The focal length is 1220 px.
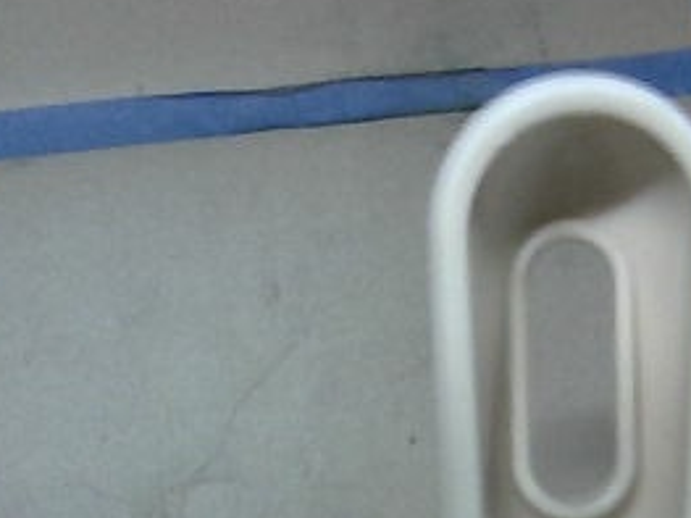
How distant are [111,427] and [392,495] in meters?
0.059

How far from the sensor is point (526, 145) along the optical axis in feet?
0.450

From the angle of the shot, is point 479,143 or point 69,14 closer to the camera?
point 479,143

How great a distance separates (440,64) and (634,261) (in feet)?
0.405

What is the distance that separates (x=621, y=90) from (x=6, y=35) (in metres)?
0.180

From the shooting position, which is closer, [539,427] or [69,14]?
[539,427]

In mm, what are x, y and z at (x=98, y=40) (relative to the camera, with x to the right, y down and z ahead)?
(-53, -46, 277)

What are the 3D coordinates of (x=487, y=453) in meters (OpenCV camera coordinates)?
(0.017, 0.024, 0.146)

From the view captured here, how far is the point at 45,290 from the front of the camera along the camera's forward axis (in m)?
0.261

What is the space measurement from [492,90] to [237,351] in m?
0.077

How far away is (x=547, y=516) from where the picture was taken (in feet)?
0.504

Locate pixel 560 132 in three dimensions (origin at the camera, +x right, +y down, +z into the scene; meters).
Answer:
(0.024, -0.014, 0.137)

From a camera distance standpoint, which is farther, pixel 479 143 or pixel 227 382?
pixel 227 382

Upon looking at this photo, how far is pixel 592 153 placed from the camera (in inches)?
5.60

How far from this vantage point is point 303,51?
27.2 centimetres

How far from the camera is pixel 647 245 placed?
149 mm

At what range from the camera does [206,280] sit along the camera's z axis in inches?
10.16

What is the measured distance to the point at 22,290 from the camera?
26.1 centimetres

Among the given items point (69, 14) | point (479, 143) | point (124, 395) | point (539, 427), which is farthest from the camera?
point (69, 14)

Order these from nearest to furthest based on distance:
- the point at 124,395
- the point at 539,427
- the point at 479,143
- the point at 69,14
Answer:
the point at 479,143 < the point at 539,427 < the point at 124,395 < the point at 69,14

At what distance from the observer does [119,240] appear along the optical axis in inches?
10.34

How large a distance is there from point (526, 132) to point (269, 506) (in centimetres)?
12.9

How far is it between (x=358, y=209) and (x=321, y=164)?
1.3cm
